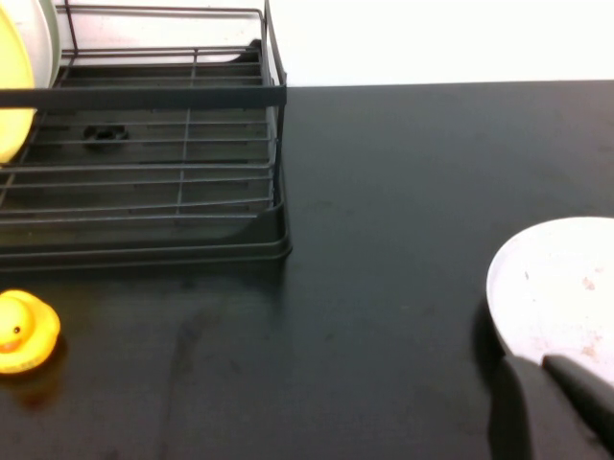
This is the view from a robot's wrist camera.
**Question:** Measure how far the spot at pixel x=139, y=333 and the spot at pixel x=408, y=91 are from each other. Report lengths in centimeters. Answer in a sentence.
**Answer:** Measured point to point, the spot at pixel x=139, y=333 and the spot at pixel x=408, y=91 are 42.8 cm apart.

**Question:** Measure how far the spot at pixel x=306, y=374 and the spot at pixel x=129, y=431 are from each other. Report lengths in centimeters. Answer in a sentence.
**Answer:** Measured point to point, the spot at pixel x=306, y=374 and the spot at pixel x=129, y=431 are 10.9 cm apart.

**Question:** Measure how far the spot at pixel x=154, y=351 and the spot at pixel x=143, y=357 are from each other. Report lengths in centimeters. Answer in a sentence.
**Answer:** Measured point to point, the spot at pixel x=154, y=351 and the spot at pixel x=143, y=357 are 0.8 cm apart.

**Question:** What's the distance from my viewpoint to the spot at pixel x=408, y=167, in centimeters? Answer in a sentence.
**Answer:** From the viewpoint of this photo, the spot at pixel x=408, y=167 is 54.9 cm away.

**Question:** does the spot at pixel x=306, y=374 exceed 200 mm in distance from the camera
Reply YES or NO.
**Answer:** YES

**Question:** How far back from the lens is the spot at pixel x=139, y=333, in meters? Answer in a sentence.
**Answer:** The range from the camera to the spot at pixel x=139, y=333 is 0.381 m.

